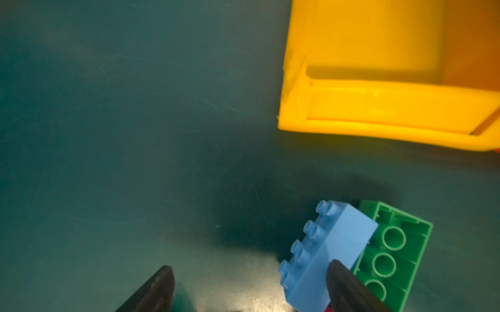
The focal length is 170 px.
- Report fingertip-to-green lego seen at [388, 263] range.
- Approximately 8.6 cm
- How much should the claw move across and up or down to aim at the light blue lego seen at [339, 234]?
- 5.5 cm right; 1.0 cm up
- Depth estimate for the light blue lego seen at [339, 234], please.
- Approximately 10.2 cm
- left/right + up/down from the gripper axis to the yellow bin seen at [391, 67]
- 11.0 cm right; 9.2 cm up
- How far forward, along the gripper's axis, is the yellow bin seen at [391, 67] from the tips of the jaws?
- Approximately 8.5 cm
